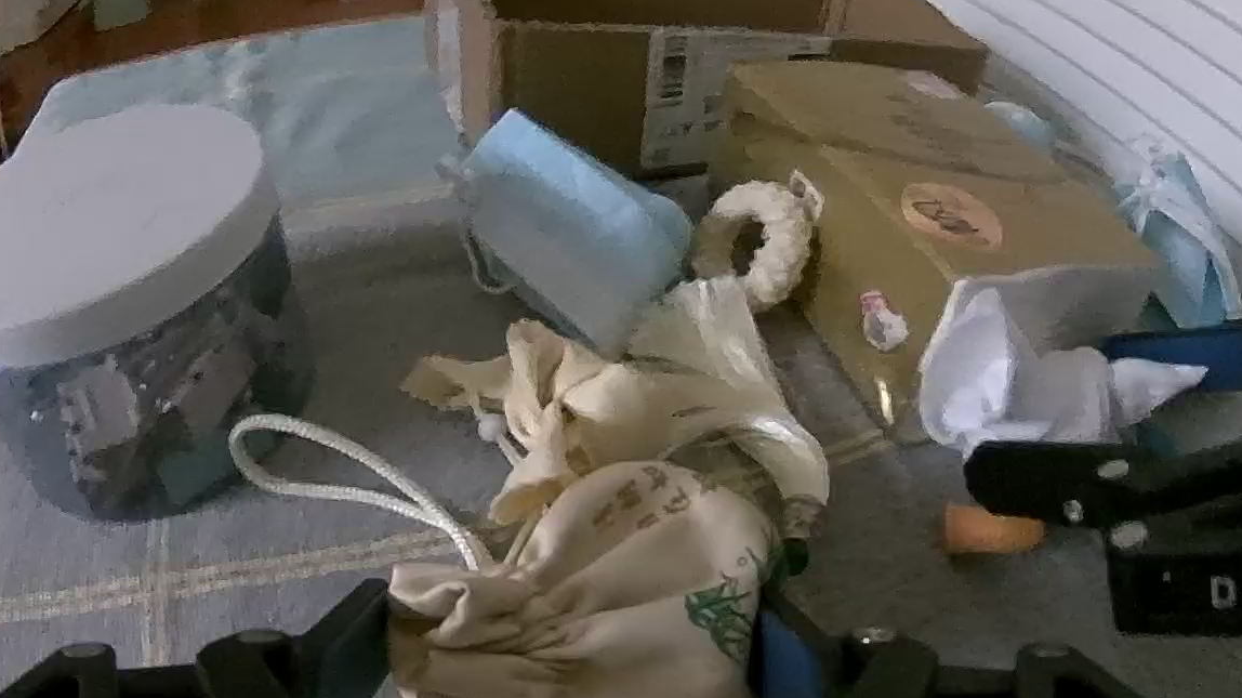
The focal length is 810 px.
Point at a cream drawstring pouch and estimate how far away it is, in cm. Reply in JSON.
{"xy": [611, 628], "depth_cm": 12.9}
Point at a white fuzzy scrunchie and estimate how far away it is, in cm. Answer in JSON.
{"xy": [774, 272], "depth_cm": 22.8}
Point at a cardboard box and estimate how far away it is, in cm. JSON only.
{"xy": [924, 194], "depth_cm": 19.8}
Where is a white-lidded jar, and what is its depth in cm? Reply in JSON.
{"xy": [106, 286], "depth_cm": 14.3}
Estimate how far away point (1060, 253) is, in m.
0.187
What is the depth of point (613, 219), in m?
0.231
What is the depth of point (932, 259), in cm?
18.2
